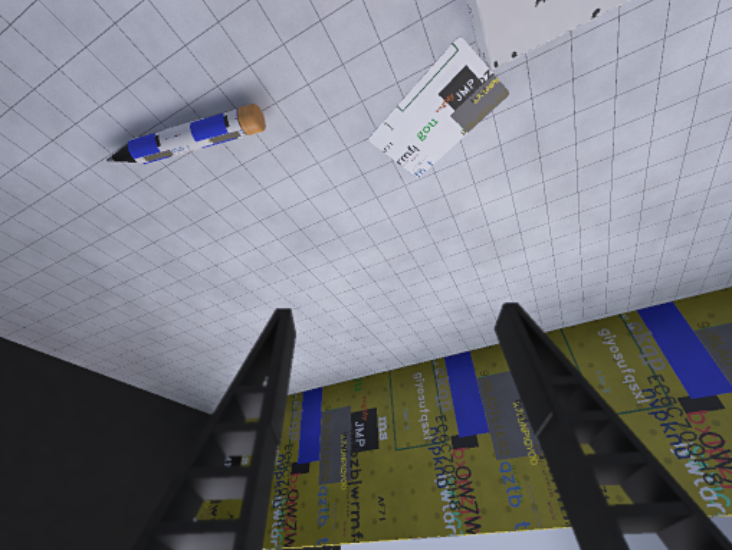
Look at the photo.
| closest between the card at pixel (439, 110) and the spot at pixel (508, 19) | The spot at pixel (508, 19). |
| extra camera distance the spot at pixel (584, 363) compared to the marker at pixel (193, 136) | 0.25 m. |
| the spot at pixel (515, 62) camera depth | 0.23 m. |
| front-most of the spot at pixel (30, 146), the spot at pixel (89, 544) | The spot at pixel (30, 146). |
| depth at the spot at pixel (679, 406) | 0.42 m. |
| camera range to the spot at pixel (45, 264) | 0.35 m. |
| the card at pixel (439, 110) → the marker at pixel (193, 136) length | 0.17 m. |
